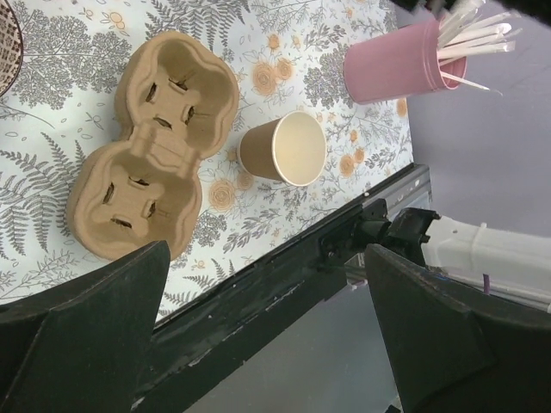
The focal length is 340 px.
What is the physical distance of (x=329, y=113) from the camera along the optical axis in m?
0.556

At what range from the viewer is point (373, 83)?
0.546 m

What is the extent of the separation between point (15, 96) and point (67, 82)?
45 mm

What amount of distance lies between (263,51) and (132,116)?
0.248 meters

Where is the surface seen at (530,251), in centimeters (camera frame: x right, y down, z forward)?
(32.2, 5.2, 40.9)

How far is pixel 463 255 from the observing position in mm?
460

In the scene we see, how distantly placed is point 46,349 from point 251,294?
42.9cm

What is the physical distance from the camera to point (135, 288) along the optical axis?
114 millimetres

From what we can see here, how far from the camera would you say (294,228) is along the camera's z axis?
0.529m

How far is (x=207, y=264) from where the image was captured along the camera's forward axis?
43.4 cm

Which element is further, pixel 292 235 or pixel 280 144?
pixel 292 235

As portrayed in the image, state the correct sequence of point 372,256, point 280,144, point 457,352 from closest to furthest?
point 457,352
point 372,256
point 280,144

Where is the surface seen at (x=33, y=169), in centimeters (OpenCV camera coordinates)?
(-21.6, -3.7, 30.6)

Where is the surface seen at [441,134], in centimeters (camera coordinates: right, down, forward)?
(37.5, -16.3, 72.9)

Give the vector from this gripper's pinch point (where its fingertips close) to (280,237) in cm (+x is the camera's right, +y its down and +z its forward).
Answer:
(1.9, 2.3, 36.2)

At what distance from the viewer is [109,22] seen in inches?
13.22

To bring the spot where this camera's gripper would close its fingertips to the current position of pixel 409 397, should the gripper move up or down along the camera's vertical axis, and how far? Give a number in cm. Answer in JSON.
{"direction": "down", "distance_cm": 4.0}

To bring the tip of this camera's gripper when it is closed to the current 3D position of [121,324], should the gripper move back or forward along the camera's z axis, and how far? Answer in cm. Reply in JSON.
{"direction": "back", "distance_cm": 4.5}

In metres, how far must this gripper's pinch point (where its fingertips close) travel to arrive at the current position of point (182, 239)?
0.194

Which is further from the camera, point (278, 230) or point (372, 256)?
point (278, 230)

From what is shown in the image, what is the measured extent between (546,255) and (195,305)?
43.2 centimetres

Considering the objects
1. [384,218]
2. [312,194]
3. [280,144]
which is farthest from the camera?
[384,218]

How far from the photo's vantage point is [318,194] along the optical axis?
1.827ft

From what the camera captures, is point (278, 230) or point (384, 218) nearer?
point (278, 230)

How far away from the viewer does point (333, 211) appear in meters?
0.587

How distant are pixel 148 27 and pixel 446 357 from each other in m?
0.401

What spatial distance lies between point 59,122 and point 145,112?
0.079m
